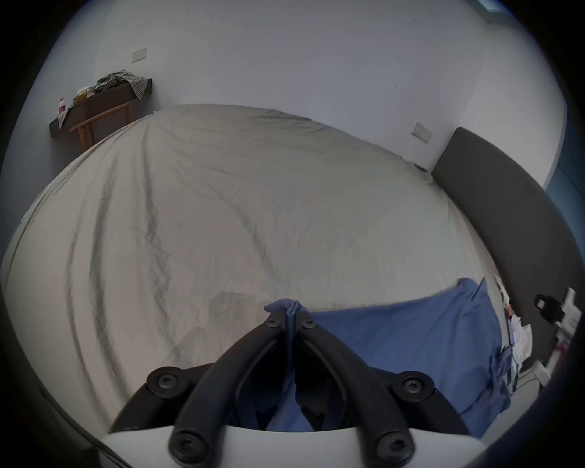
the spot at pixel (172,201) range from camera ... 24.5 centimeters.
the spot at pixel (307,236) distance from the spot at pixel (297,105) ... 101.5 centimeters.
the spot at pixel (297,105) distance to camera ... 88.5 centimeters.
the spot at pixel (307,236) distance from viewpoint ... 26.8 centimeters.
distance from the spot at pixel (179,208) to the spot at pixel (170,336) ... 19.3 centimeters.
